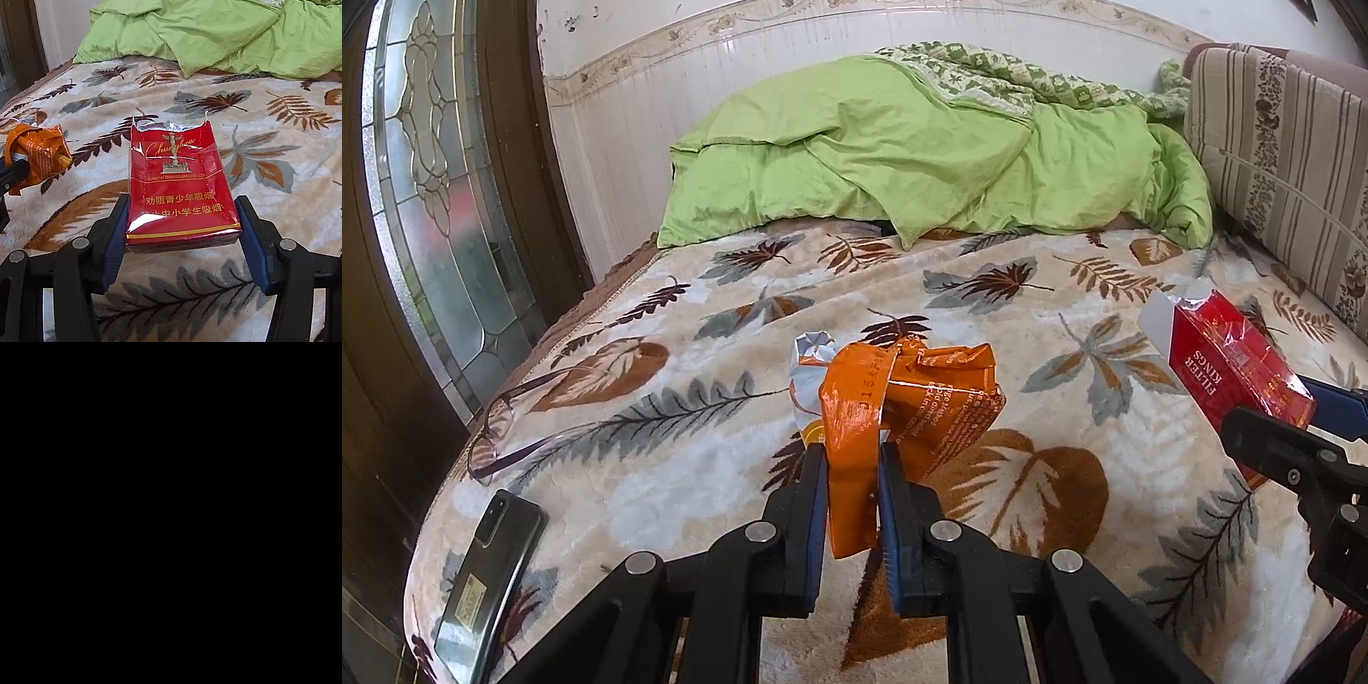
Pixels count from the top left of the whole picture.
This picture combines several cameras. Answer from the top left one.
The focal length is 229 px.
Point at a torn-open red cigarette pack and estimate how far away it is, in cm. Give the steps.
Pixel: (180, 187)
Opposite edges: (128, 185), (226, 180)
Apparent size = √((226 − 128)² + (185 − 180)²) = 98 px
True size ≈ 5.0 cm
Distance = focal length × true size / apparent size = 229 × 5.0 / 98 = 11.7 cm
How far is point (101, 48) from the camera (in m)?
0.689
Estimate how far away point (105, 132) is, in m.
0.372
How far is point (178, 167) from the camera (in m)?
0.120
